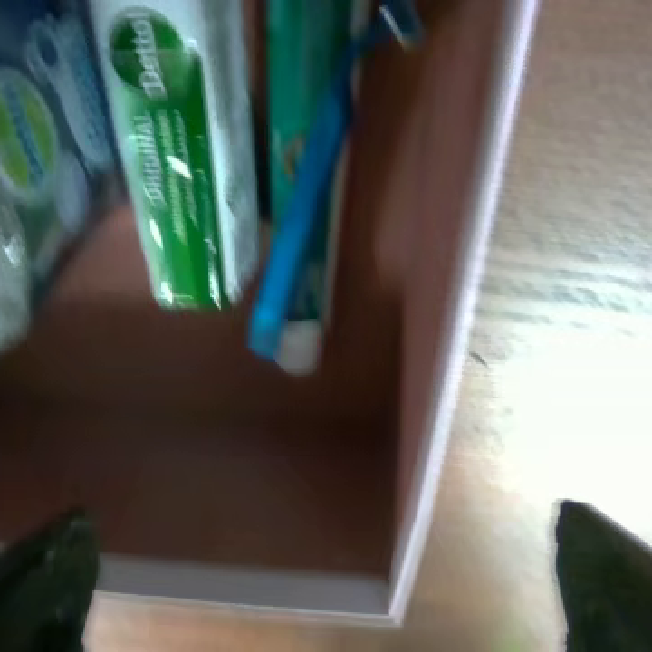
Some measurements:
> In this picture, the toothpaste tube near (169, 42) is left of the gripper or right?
left
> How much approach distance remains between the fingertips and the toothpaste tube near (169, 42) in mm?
64
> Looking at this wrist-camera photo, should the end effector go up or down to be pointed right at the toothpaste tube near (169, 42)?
up
